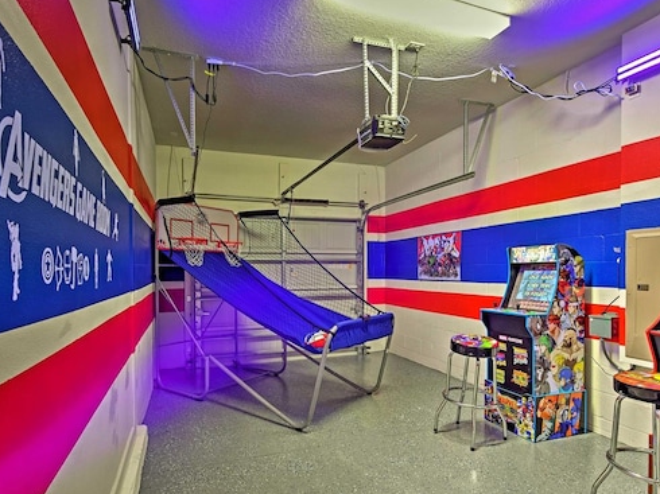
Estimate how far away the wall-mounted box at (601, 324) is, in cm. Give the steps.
Endpoints: (588, 326), (618, 326)
Physical size ≈ 23.8 cm
Size in pixels = 618 - 588 = 30 px
Focal length ≈ 390 px
Depth = focal length · physical size / size in pixels = 390 · 23.8 / 30 = 309.4 cm
